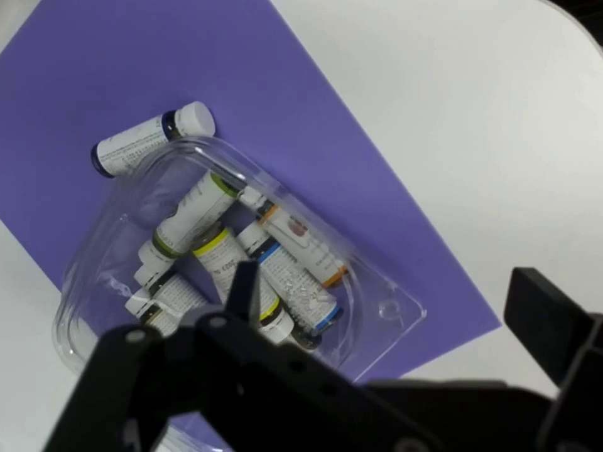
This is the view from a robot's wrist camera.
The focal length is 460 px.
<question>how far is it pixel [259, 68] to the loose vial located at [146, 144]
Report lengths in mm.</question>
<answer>80 millimeters</answer>
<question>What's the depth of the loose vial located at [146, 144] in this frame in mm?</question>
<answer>271 millimeters</answer>
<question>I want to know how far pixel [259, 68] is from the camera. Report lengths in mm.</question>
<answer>265 millimeters</answer>
